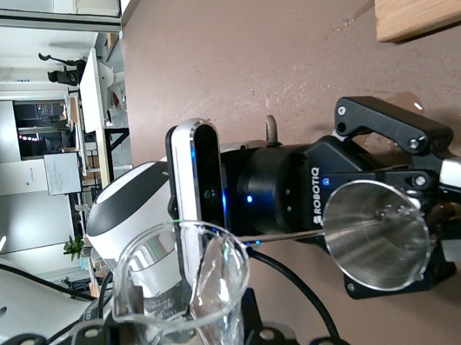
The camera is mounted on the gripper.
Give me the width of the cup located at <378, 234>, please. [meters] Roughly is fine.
0.05 meters
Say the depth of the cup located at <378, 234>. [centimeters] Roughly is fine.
18 centimeters
